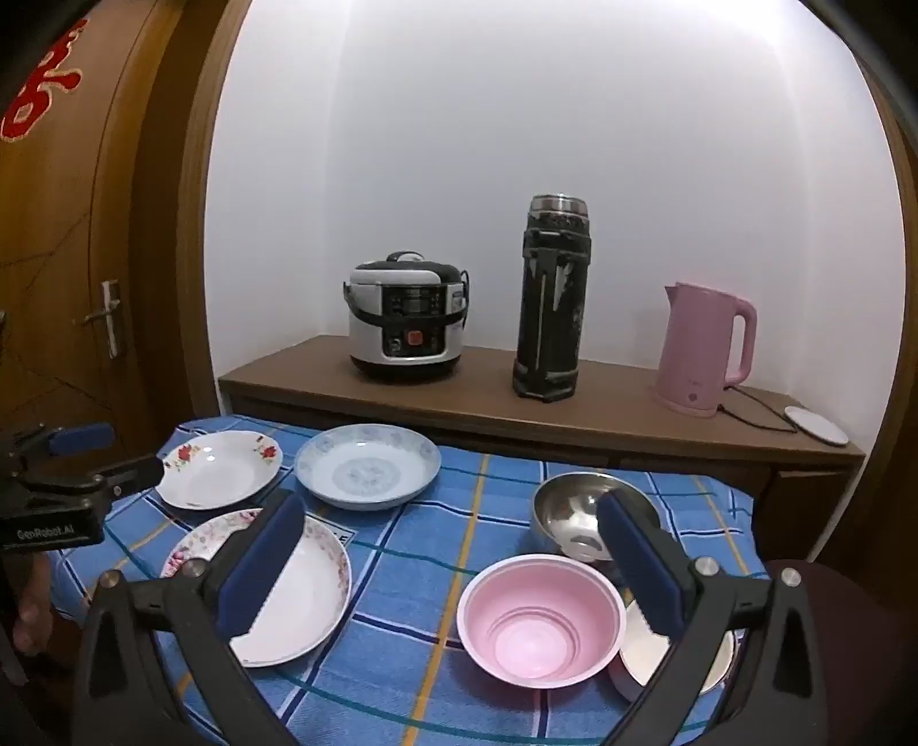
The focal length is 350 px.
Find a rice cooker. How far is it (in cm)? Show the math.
Position in the image: (406, 301)
Edge pixels: (349, 315), (466, 315)
Span in the image = 466 - 349 = 117 px
Real span ≈ 19.7 cm
Depth = focal length × real span / span in the image = 350 × 19.7 / 117 = 58.9 cm
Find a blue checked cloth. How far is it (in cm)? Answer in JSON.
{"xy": [387, 682], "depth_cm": 17.9}
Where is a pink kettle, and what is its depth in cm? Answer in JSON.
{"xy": [693, 376], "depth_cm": 51.0}
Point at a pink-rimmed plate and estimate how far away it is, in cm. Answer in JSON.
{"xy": [307, 602], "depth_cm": 23.5}
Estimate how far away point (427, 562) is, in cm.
29.7
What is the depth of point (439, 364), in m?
0.604
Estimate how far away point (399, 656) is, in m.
0.203
